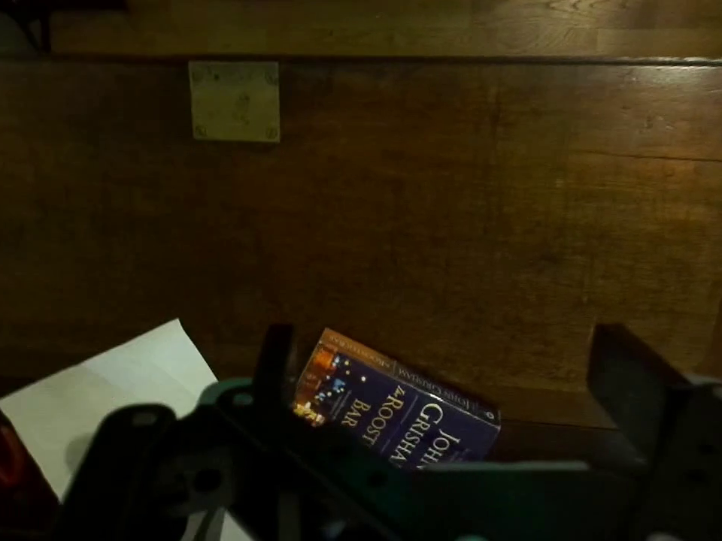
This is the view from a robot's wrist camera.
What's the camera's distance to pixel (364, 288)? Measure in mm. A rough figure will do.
518 millimeters
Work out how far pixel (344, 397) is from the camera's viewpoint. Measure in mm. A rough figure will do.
522 millimeters
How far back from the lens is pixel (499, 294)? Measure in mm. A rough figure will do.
507 millimeters
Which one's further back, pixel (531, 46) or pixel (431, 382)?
Pixel (531, 46)
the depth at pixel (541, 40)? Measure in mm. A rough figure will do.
1241 millimeters
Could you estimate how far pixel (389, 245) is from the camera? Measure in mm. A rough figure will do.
503 millimeters
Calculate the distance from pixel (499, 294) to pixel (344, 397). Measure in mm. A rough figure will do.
173 millimeters
